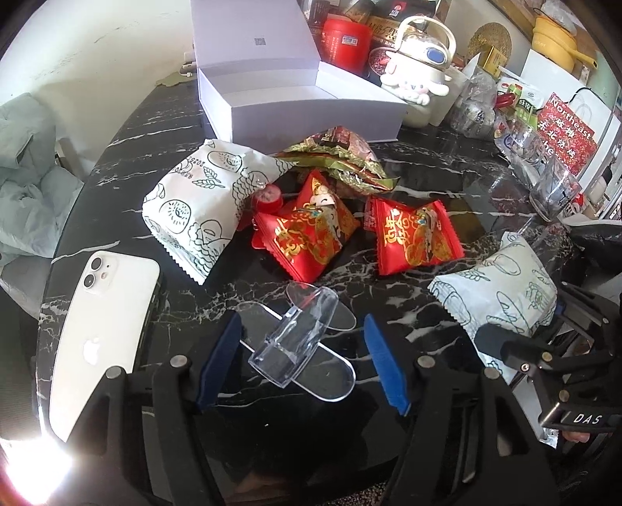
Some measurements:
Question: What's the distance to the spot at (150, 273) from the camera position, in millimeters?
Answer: 129

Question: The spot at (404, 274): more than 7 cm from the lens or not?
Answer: yes

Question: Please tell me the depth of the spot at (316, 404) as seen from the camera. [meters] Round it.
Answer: 0.11

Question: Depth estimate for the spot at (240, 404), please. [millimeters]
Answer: 103

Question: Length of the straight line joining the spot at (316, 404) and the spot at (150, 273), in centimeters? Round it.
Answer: 13

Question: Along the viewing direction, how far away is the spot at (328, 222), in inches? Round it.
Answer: 6

